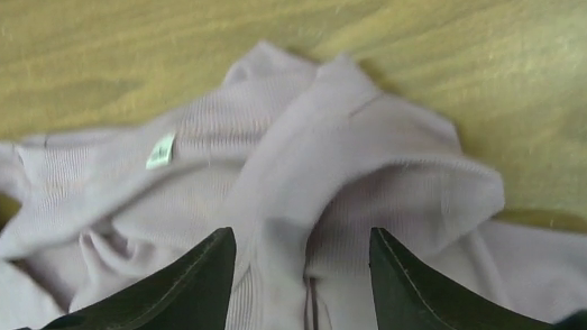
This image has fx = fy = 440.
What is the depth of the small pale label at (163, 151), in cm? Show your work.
Real size: about 1.8 cm
Edge pixels: (154, 169), (173, 133)
Size in pixels = sqrt((173 - 154)^2 + (169 - 133)^2) = 41 px
Depth = focal length * real size / size in pixels = 440 * 1.8 / 41 = 19.3 cm
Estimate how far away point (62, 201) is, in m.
0.23
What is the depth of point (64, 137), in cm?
24.4
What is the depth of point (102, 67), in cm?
24.3
